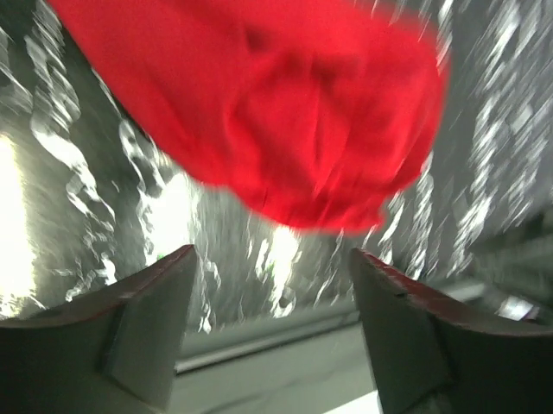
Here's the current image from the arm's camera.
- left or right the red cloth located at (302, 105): Right
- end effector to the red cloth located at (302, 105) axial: 0.158 meters
